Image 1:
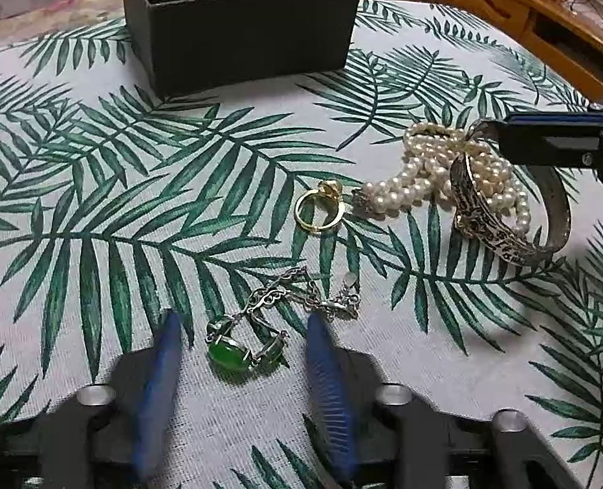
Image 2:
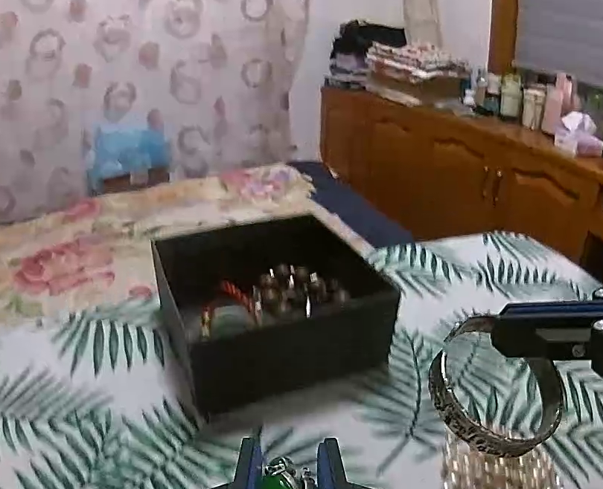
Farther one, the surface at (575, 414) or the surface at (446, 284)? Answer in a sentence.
The farther one is the surface at (446, 284).
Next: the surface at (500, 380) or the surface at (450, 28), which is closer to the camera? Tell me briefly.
Closer: the surface at (500, 380)
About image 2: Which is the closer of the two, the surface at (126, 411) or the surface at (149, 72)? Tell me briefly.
The surface at (126, 411), it seems.
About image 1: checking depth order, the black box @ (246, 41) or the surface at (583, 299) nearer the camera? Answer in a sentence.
The surface at (583, 299) is closer.
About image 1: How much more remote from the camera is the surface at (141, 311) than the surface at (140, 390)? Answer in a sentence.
It's 4.8 cm deeper.
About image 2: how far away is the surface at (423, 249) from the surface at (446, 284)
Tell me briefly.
Close to 6.2 cm.
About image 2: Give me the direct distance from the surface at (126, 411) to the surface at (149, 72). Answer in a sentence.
I get 195.7 cm.
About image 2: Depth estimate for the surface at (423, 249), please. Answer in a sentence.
It's about 44.0 cm away.
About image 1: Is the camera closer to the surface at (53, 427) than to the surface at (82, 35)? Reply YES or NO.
YES.
